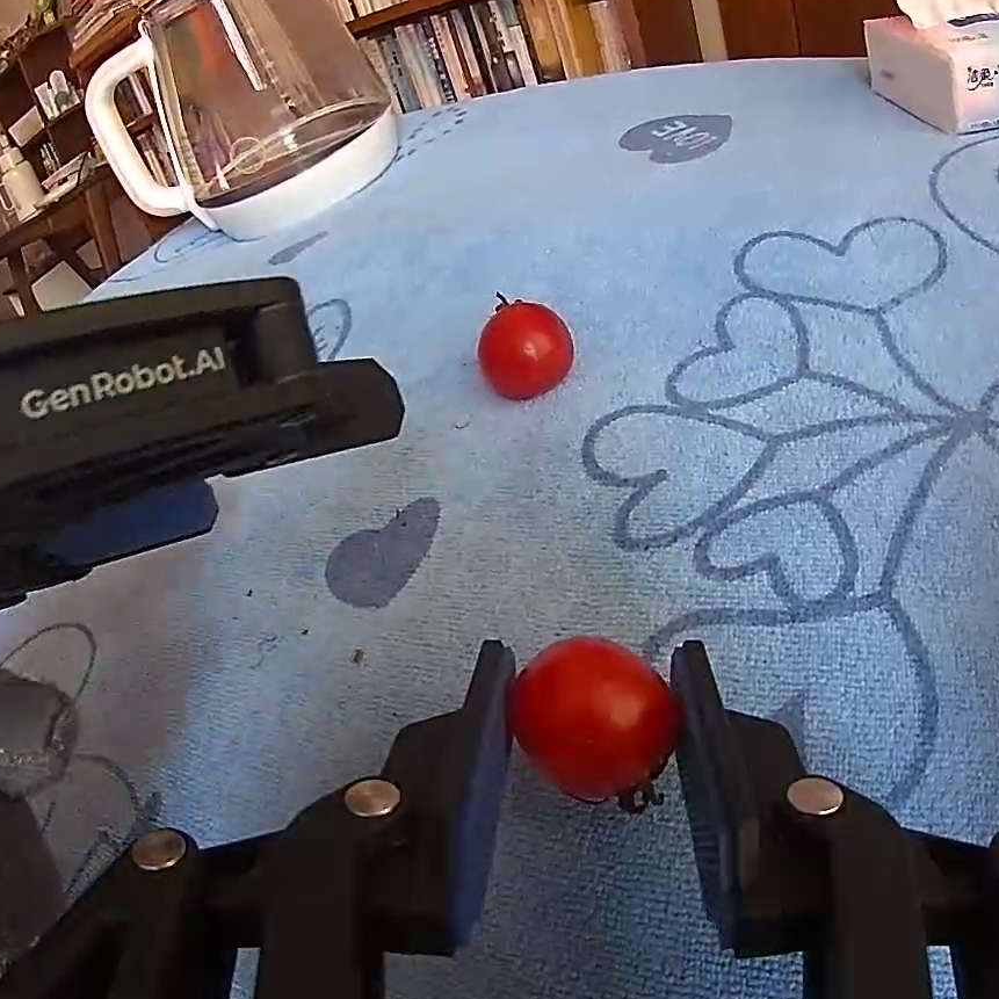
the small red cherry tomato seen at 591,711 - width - 24 mm
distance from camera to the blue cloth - 179 mm
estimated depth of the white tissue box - 262 mm
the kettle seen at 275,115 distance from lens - 376 mm
